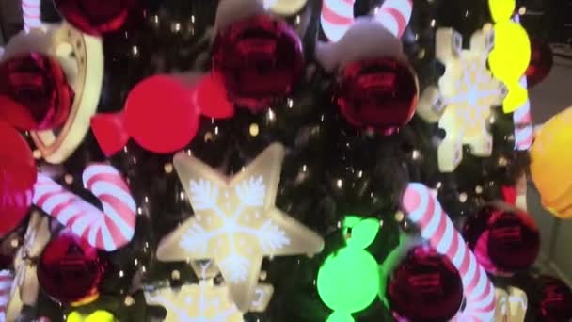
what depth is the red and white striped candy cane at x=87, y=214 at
6.3 feet
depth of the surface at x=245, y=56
5.7 feet
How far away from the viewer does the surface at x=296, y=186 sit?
6.3 feet
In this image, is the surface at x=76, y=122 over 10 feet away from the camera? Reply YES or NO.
NO
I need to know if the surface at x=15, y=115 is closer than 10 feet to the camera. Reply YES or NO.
YES
